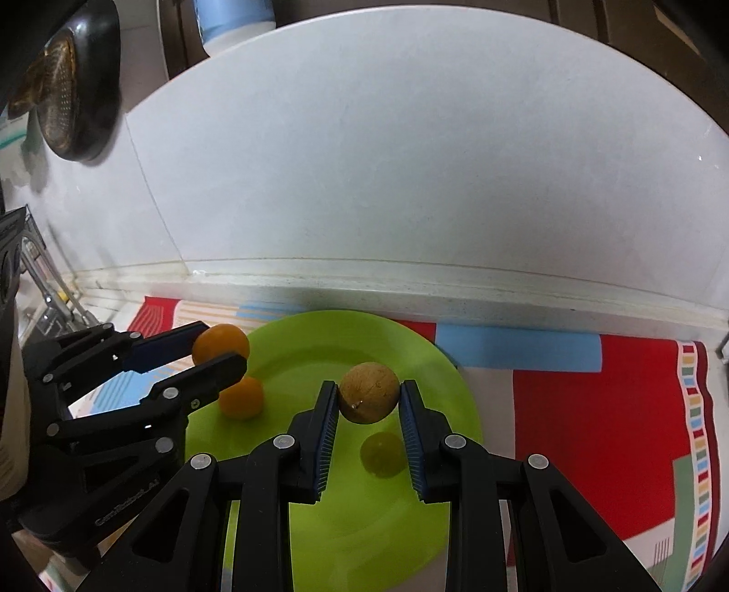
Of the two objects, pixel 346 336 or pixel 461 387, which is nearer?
pixel 461 387

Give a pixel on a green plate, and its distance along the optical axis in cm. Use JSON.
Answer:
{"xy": [365, 524], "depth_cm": 13.4}

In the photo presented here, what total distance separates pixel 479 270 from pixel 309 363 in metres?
0.152

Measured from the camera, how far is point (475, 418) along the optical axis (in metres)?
0.161

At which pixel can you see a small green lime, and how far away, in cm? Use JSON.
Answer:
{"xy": [382, 454], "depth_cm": 15.5}

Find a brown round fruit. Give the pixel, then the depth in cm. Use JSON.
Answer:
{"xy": [368, 399], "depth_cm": 10.0}

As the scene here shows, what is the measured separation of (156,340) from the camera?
0.120 meters

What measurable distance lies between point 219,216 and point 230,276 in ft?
0.221

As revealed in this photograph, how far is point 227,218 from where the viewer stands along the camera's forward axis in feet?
0.700

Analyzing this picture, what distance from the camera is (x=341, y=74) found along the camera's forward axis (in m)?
0.119

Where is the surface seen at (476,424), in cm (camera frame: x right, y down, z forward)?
(6.8, 7.0, 15.9)

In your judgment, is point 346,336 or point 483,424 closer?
point 483,424

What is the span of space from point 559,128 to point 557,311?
0.462 ft

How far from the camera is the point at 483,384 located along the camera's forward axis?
0.644 feet

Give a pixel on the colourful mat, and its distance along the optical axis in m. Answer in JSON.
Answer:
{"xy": [592, 433], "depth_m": 0.148}

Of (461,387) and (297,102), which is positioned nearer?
(297,102)

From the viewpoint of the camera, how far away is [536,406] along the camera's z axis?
176 millimetres

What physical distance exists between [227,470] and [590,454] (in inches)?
8.86

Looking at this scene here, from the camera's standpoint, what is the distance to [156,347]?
0.120 meters

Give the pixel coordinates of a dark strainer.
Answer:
(69, 100)

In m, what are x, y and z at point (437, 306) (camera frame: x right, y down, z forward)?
(0.054, -0.006, 0.216)

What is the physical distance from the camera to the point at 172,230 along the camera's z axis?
0.770 feet
